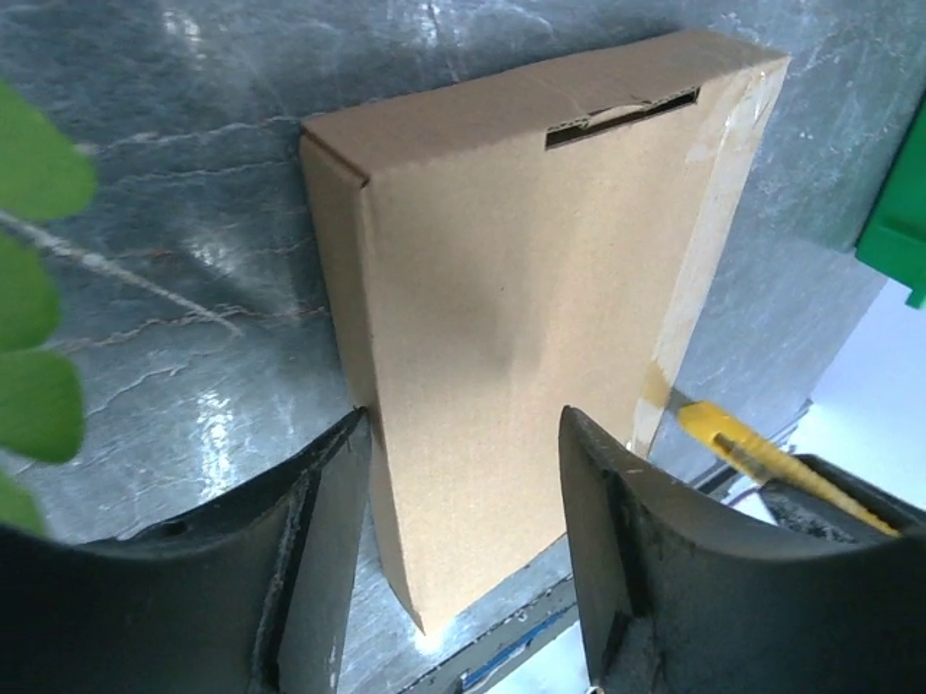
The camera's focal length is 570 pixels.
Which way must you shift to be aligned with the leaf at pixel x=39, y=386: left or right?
Left, as far as I can tell.
